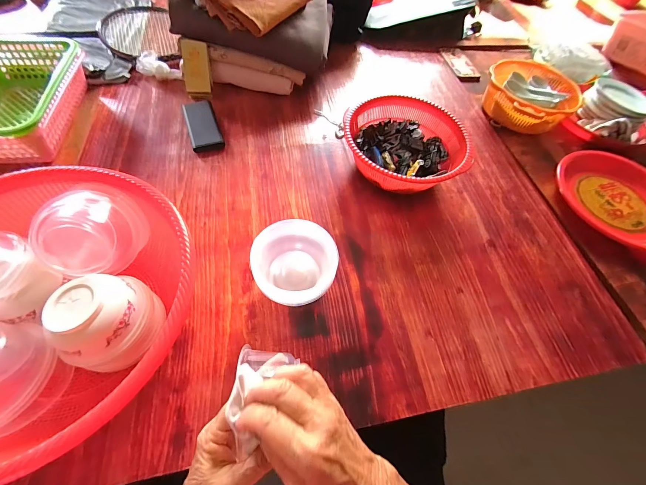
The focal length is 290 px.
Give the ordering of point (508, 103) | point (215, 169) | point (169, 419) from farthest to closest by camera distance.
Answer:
point (508, 103) → point (215, 169) → point (169, 419)

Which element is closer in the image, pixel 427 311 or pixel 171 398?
pixel 171 398

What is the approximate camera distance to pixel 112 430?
1.167 ft

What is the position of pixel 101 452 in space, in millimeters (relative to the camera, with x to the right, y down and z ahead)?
(-259, 245, 343)

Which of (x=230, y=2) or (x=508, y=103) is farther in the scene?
(x=508, y=103)

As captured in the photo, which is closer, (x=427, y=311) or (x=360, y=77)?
(x=427, y=311)

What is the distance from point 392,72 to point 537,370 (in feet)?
2.588

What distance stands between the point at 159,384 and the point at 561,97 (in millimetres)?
965

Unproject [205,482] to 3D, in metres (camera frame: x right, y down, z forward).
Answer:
(-0.097, 0.198, 0.242)

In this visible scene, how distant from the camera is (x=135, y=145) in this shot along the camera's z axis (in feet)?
1.961

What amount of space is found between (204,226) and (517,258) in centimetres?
56.0

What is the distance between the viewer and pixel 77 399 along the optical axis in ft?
1.197

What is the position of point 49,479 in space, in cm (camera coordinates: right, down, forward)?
(-30.5, 26.4, 32.7)

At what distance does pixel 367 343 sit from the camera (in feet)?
1.422

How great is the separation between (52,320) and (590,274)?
0.798 m

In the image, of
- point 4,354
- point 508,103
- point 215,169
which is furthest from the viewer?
point 508,103

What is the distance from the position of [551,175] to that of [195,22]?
820mm

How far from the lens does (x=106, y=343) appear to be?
1.103 ft

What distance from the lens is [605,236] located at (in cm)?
54.4

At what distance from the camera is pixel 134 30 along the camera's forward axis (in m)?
0.787

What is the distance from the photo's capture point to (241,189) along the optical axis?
0.560 metres

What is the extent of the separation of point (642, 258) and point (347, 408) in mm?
591

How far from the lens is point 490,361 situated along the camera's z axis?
1.430ft
